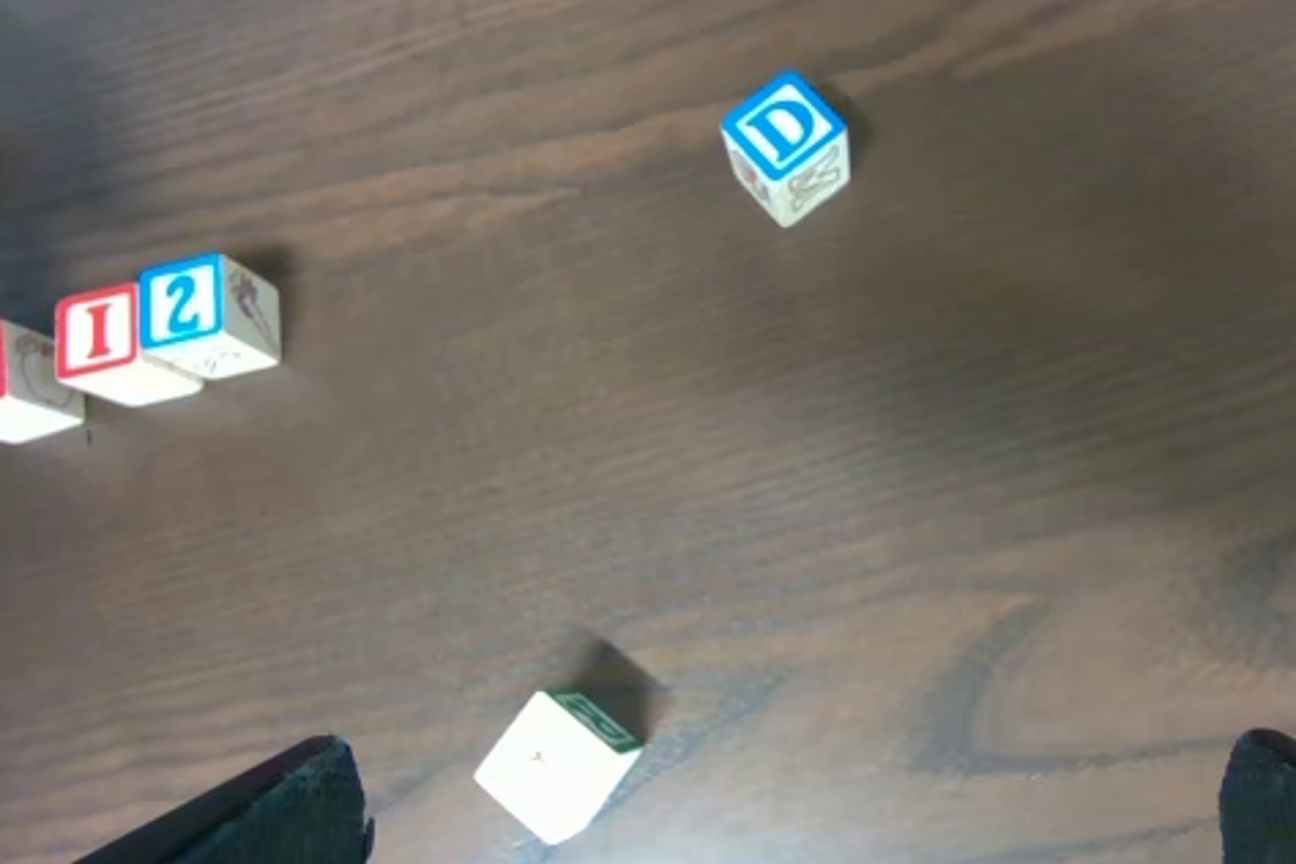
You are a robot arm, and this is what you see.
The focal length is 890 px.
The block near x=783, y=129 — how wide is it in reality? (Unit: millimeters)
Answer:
My estimate is 34 mm.
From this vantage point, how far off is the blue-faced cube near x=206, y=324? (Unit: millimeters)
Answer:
That's 284 mm.
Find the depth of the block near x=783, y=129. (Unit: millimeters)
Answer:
It's 276 mm away.
